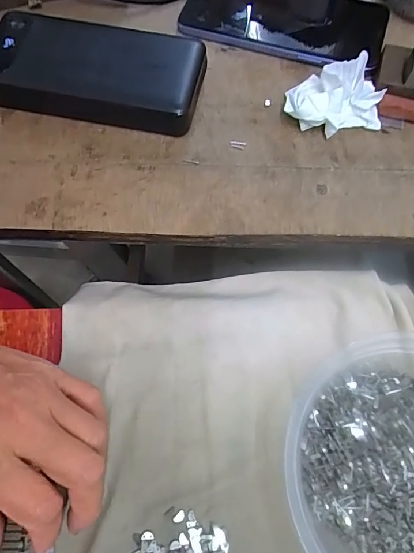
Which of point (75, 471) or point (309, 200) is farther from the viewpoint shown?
point (309, 200)

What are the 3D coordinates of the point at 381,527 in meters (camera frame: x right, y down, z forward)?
(0.094, 0.134, 0.212)

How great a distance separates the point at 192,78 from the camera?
0.906 feet

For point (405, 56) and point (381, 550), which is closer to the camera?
point (381, 550)

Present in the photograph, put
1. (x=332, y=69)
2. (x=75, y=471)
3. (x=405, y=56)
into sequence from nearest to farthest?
(x=75, y=471)
(x=332, y=69)
(x=405, y=56)

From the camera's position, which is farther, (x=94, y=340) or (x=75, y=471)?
(x=94, y=340)

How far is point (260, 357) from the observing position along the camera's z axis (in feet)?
0.836

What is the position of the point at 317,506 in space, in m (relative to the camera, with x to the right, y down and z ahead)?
(0.061, 0.127, 0.219)

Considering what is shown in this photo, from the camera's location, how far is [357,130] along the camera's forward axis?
0.945ft

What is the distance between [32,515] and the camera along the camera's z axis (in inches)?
6.99

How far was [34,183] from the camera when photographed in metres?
0.270

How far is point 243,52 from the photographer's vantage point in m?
0.318

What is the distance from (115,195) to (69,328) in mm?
94

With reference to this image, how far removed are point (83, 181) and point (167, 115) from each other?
2.86 inches

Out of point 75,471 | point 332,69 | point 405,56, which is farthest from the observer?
point 405,56

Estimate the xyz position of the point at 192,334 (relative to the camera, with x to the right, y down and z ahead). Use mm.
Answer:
(-9, 39, 264)

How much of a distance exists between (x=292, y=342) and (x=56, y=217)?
175 millimetres

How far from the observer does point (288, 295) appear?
28.0cm

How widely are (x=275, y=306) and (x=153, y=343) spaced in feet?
0.286

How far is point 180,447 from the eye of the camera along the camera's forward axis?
23.4cm

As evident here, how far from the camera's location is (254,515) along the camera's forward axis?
223mm

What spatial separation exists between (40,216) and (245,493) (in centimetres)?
21.4

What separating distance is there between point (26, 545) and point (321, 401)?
17.9 cm
